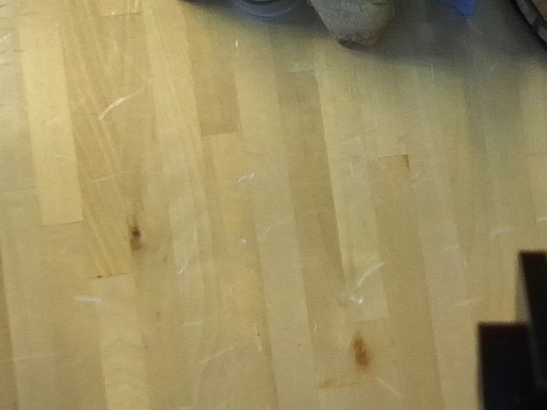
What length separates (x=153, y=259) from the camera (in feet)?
2.022

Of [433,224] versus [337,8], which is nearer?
[337,8]

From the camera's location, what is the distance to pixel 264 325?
1.970ft

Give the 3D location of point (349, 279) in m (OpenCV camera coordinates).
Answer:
(0.054, 0.052, 0.598)

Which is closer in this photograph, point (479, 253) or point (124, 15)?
point (479, 253)

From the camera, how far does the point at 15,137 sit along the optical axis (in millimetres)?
639

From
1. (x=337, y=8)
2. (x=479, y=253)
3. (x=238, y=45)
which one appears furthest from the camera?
(x=238, y=45)

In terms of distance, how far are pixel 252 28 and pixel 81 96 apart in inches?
4.97

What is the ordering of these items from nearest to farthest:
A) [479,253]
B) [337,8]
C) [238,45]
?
1. [337,8]
2. [479,253]
3. [238,45]

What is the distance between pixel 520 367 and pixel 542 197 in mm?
478

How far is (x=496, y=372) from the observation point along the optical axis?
13.5 centimetres

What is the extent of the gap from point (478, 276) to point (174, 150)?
229mm

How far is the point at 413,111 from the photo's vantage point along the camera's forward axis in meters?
0.608

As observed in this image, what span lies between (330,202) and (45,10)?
0.776 ft

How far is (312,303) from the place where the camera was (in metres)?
0.598

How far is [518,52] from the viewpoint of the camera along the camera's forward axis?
60.4 centimetres

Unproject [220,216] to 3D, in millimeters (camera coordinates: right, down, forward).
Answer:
(-34, 9, 615)

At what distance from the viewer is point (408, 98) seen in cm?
61.0

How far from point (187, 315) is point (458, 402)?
197 millimetres

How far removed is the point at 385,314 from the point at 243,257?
0.347 feet

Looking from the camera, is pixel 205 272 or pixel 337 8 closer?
pixel 337 8

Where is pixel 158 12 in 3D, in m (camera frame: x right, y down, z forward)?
(-0.076, -0.133, 0.639)

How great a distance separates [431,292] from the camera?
0.589 m
